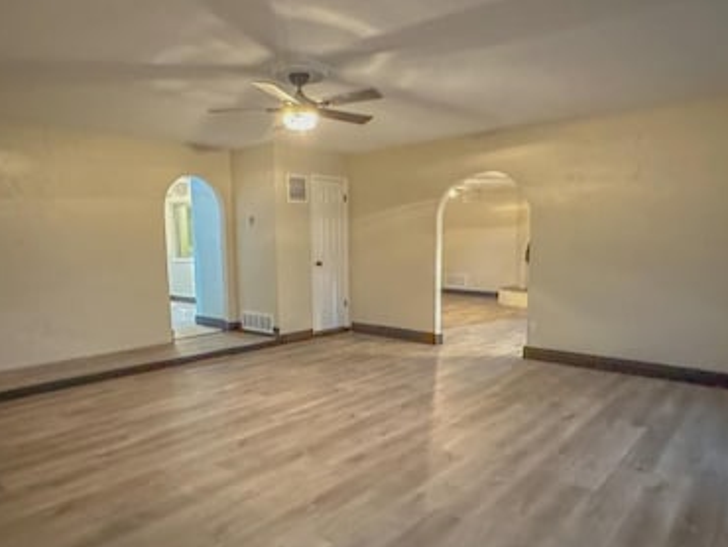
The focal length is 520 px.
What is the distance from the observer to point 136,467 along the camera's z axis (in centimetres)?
308

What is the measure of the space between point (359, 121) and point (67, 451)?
10.4ft

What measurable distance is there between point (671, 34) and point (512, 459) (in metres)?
2.77

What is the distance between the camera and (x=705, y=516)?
2604 millimetres

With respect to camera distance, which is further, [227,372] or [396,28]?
[227,372]

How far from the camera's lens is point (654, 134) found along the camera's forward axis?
5129mm

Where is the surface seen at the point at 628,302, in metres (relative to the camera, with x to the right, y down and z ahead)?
(2.60, 0.31, 5.30)

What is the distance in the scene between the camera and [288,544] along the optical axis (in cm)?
230

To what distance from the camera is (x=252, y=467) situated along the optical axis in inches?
122

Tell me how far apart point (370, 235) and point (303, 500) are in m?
5.03

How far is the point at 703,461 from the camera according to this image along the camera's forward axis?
3.27 meters

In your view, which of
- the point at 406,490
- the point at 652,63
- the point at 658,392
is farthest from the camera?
the point at 658,392

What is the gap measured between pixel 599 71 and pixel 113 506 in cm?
430

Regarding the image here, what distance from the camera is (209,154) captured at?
6.76 m

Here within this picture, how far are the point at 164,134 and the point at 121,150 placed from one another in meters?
0.51

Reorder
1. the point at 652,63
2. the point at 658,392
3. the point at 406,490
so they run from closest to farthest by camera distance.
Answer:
the point at 406,490, the point at 652,63, the point at 658,392

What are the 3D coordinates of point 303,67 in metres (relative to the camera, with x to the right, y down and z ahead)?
(-0.42, -1.38, 3.66)

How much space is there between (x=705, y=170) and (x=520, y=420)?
288cm

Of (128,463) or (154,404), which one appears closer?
(128,463)

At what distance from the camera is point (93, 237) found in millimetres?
5595

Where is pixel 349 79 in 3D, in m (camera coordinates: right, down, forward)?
(-0.13, -1.44, 4.05)

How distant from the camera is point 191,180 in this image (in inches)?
275

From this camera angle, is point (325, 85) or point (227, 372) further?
point (227, 372)
